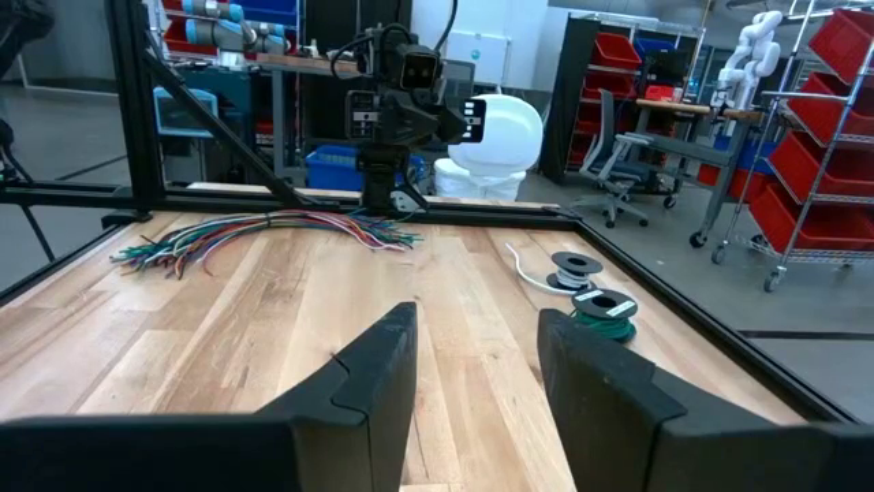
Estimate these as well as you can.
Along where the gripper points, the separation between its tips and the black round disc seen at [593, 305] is 32 cm.
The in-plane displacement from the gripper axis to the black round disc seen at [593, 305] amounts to 15 cm to the right and 16 cm down.
